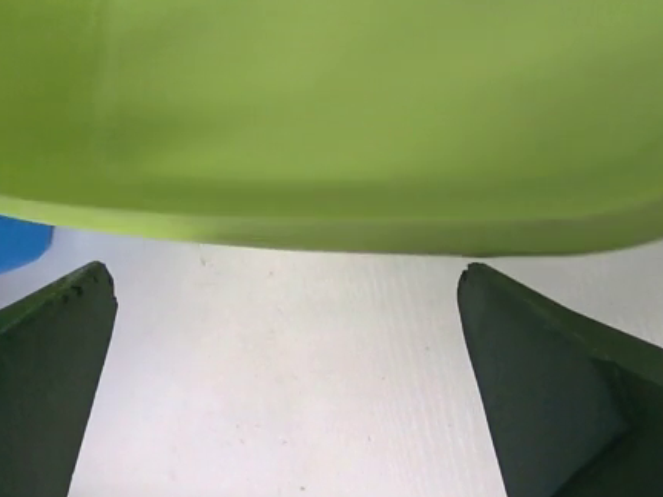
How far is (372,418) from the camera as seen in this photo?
0.34 metres

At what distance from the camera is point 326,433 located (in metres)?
0.35

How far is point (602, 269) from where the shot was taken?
0.26 meters

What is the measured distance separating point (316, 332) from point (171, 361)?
129 mm

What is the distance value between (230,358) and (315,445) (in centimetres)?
7.6

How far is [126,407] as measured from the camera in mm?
451

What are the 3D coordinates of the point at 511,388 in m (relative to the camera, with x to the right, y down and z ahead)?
(0.035, 0.027, 0.121)

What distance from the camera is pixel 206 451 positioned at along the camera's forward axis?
0.41 m

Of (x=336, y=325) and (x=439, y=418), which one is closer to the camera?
(x=439, y=418)

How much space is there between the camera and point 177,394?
418mm

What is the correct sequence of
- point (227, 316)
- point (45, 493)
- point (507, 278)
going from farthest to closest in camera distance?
1. point (227, 316)
2. point (507, 278)
3. point (45, 493)

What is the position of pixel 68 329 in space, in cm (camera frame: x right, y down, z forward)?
(-5.2, 1.6, 11.7)

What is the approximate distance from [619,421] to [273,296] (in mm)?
287

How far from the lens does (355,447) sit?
0.34 metres

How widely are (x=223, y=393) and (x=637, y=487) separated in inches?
13.36

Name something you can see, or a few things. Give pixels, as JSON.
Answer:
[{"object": "lime tub", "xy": [382, 17]}]

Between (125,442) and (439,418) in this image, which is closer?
(439,418)

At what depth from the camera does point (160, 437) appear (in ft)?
1.43
